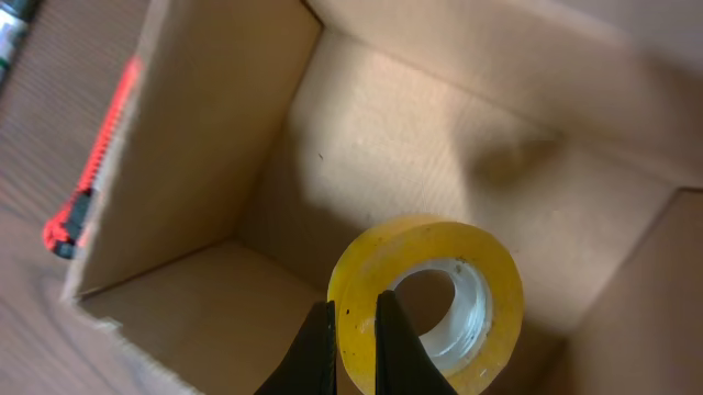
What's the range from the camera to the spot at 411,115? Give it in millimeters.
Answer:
That's 180 mm.
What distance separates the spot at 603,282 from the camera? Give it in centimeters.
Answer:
Close to 16.7 cm.
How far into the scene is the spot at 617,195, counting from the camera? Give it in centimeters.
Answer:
Looks like 16.2 cm.
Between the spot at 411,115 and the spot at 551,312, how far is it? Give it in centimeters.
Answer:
About 12.0 cm apart.
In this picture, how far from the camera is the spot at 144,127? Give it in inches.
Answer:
I'd say 4.4 in.
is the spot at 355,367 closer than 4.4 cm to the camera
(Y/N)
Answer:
N
